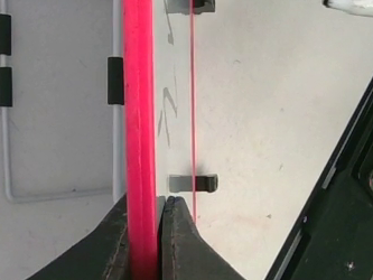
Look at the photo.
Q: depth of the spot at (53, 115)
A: The camera is 34.4 cm from the spot at (53, 115).
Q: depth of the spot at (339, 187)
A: The camera is 54.7 cm from the spot at (339, 187).
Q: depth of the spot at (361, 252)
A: The camera is 57.8 cm from the spot at (361, 252).
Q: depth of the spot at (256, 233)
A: The camera is 47.3 cm from the spot at (256, 233).
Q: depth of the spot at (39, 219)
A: The camera is 33.9 cm from the spot at (39, 219).
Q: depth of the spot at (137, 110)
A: The camera is 9.8 cm from the spot at (137, 110).
